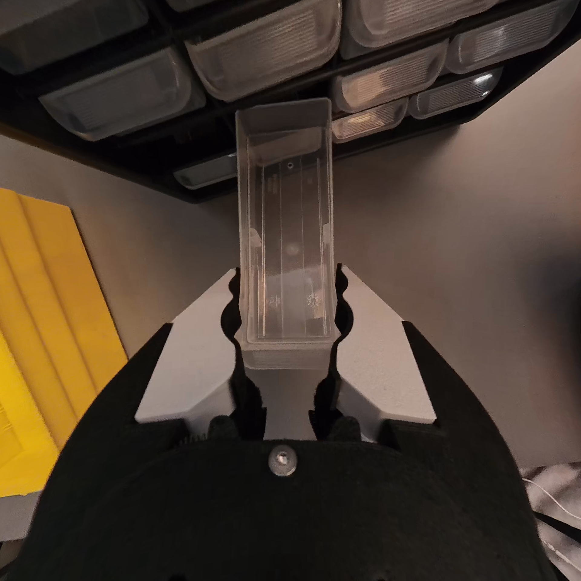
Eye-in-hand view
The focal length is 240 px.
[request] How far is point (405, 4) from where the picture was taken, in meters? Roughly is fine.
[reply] about 0.09 m
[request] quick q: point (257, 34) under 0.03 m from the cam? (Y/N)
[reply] N
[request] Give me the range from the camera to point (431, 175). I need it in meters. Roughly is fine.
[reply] about 0.23 m
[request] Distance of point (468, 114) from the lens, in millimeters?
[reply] about 196 mm
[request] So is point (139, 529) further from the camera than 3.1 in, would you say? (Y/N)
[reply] N
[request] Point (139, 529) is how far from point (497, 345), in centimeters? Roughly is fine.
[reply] about 32 cm
